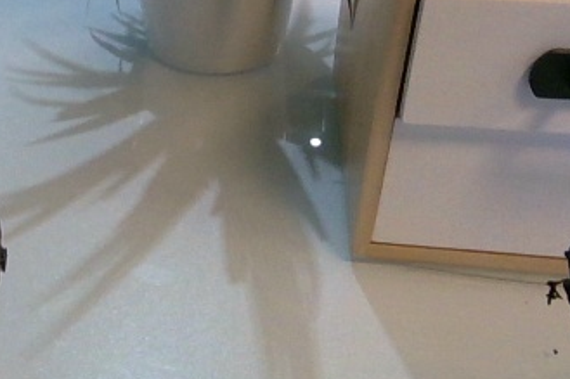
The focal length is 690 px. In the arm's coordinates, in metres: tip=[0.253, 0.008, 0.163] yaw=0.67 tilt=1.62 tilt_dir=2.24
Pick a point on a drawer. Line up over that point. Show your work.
Drawer: pixel (477, 57)
Going straight down, the gripper lands: below the picture
Error right in the picture ≈ 0.126 m
Error up in the picture ≈ 0.240 m
Picture right, in the arm's axes = (cos(yaw), sin(yaw)) = (cos(0.67), sin(0.67)) = (0.784, 0.621)
Picture up, in the arm's axes = (-sin(yaw), cos(yaw)) = (-0.621, 0.784)
Move = error right × picture right + error up × picture up = 0.126 × (0.784, 0.621) + 0.240 × (-0.621, 0.784) = (-0.050, 0.266) m
Goal = tip + move = (0.253, 0.008) + (-0.050, 0.266) = (0.203, 0.274) m
Length of the move = √((-0.050)² + 0.266²) = 0.271 m
Lined up before the move (within 0.02 m)? 0.271 ≥ 0.02, so no
